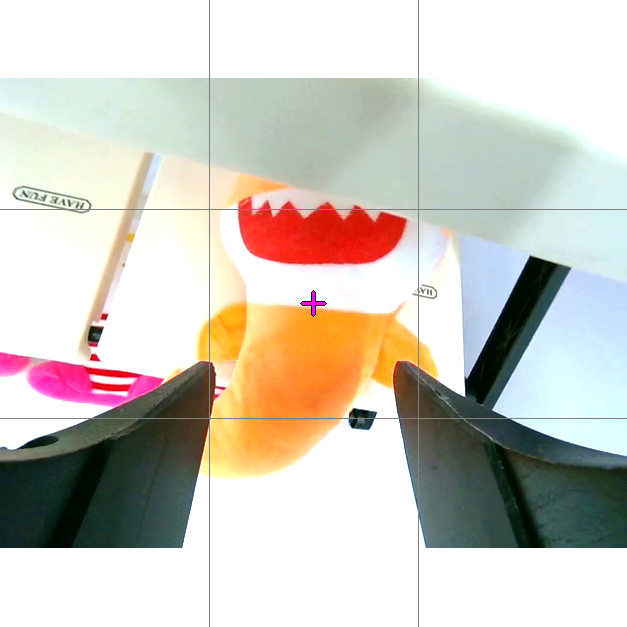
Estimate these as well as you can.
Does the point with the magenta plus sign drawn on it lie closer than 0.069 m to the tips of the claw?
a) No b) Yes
b

